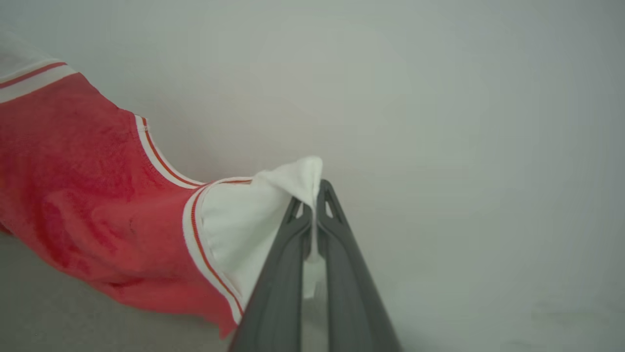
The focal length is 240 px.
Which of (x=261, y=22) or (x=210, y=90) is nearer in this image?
(x=261, y=22)

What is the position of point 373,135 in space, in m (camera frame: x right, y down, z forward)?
(0.072, -0.044, 0.271)

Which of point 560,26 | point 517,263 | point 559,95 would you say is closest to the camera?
point 560,26

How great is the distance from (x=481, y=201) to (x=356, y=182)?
14.6 cm

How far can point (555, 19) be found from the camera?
0.597 feet

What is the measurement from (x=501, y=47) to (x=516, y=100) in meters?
0.053

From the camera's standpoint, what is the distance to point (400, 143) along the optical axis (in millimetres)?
268

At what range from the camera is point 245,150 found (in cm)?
33.1

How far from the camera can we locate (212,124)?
32.6 centimetres

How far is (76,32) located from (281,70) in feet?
1.036

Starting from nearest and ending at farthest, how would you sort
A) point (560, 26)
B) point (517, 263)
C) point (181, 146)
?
point (560, 26) < point (517, 263) < point (181, 146)

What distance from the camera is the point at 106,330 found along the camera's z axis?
222mm

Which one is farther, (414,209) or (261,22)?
(414,209)

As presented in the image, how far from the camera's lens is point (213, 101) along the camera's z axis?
0.309 metres

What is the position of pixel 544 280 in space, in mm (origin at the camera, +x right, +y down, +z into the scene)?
(309, 142, 296)

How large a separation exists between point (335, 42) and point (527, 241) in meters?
0.324

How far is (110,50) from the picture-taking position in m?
0.317

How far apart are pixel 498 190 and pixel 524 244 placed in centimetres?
8.7

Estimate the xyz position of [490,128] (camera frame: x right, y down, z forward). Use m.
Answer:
(0.181, -0.045, 0.234)

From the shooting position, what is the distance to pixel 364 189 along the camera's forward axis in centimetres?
30.9

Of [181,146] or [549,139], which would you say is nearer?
[549,139]

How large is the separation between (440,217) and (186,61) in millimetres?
373

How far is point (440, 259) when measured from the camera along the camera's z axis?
328 millimetres
